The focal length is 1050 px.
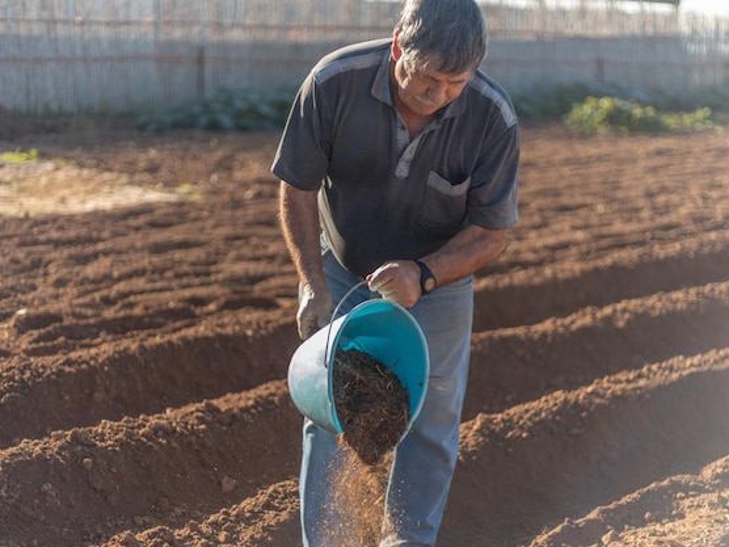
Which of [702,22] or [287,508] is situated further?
[702,22]

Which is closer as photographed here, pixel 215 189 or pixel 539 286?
pixel 539 286

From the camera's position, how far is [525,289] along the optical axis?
22.7 ft

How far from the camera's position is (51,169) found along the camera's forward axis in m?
9.78

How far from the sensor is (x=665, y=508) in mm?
4401

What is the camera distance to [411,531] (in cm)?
360

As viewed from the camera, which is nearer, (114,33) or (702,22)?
(114,33)

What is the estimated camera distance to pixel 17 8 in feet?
42.1

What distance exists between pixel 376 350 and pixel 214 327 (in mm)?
2377

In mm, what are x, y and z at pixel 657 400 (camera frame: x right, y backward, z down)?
(1515, -5425, 658)

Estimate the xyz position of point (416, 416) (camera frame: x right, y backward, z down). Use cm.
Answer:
(17, -339, 46)

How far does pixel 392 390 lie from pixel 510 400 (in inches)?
96.9

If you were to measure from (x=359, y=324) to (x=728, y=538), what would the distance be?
5.62 feet

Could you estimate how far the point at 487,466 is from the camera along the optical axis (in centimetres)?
478

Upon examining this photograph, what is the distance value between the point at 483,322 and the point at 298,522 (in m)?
2.71

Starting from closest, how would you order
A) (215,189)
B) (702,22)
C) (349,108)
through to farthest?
1. (349,108)
2. (215,189)
3. (702,22)

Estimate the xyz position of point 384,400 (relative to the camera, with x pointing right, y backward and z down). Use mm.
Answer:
(66, -3408, 412)

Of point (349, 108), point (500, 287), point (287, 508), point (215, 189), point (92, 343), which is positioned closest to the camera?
point (349, 108)

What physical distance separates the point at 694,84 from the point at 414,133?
2066 cm

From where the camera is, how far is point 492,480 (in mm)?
4758

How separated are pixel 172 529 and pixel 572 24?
1763 cm

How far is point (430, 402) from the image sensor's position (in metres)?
3.59

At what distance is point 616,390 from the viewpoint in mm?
5428
